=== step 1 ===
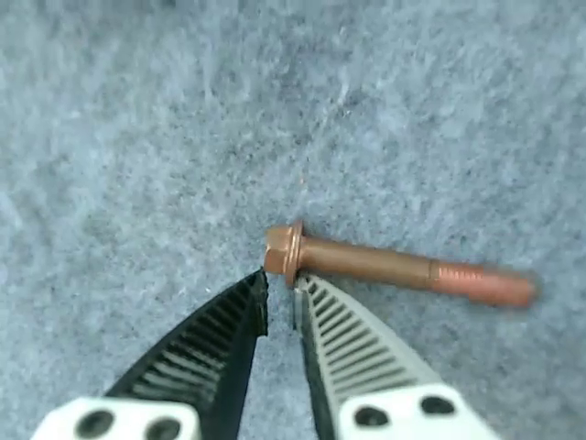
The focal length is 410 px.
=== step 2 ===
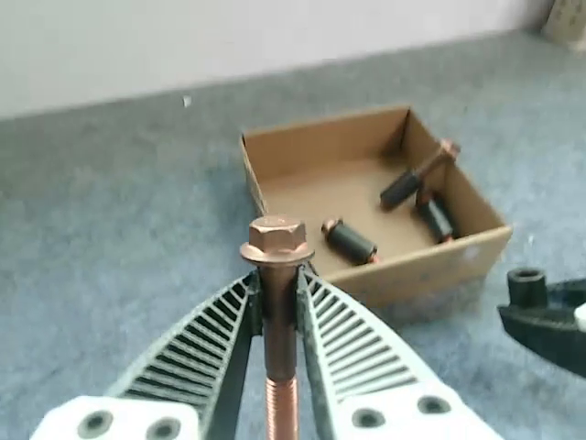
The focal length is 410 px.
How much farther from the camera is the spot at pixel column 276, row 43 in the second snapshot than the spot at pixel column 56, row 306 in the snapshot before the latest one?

31.1 centimeters

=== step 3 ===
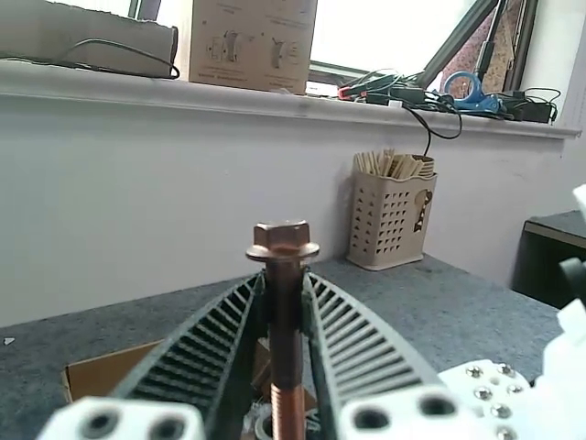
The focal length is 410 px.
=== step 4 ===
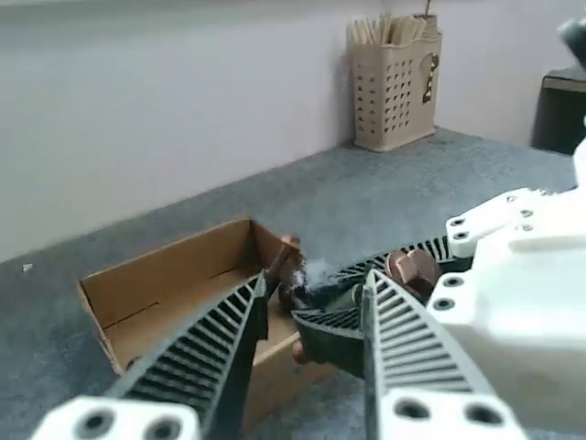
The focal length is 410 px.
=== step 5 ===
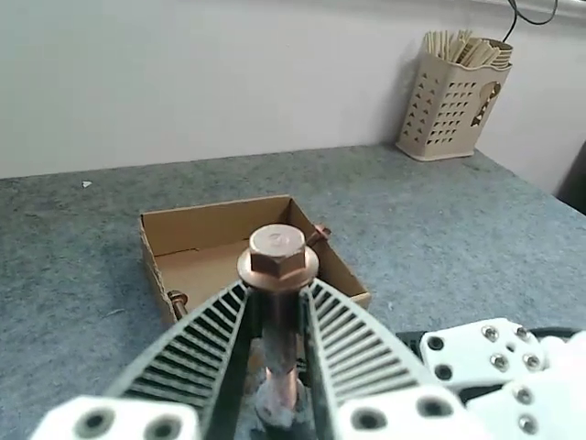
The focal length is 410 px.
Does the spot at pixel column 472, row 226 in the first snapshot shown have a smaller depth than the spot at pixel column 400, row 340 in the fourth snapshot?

nope

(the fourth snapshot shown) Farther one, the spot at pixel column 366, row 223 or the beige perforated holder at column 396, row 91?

the beige perforated holder at column 396, row 91

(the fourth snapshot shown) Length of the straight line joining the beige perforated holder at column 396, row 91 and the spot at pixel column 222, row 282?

47.2 centimeters

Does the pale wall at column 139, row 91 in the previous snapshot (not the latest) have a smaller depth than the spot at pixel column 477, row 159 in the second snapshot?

nope

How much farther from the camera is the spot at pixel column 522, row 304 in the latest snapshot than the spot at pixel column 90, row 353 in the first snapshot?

27.9 centimeters

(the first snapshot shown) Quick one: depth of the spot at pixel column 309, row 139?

11.8 centimeters

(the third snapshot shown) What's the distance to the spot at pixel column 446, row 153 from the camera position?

75.0 centimeters

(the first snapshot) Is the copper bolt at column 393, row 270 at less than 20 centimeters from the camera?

yep

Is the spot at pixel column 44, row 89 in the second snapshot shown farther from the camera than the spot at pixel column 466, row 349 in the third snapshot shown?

nope

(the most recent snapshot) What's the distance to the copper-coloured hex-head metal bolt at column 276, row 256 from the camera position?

10.4 centimeters

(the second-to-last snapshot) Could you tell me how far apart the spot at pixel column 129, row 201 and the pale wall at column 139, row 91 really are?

15.7 centimeters

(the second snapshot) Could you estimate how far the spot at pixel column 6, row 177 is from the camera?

37.1 centimeters

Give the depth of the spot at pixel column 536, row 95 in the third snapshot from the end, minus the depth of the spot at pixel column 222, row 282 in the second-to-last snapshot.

55.4 centimeters

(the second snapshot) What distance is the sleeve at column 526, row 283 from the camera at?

20.6 centimeters

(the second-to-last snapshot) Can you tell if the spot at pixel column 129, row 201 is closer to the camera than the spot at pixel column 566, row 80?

yep

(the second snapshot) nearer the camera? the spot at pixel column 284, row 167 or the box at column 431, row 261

the box at column 431, row 261

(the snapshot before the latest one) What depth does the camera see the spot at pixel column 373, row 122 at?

74.8 centimeters

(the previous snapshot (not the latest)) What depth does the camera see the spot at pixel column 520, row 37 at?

94.7 centimeters

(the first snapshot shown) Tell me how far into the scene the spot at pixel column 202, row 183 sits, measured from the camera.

12.6 centimeters

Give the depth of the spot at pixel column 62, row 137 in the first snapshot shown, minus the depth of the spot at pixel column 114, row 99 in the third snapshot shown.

-27.8 centimeters

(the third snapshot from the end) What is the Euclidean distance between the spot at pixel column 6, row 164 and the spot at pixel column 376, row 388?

42.7 centimeters

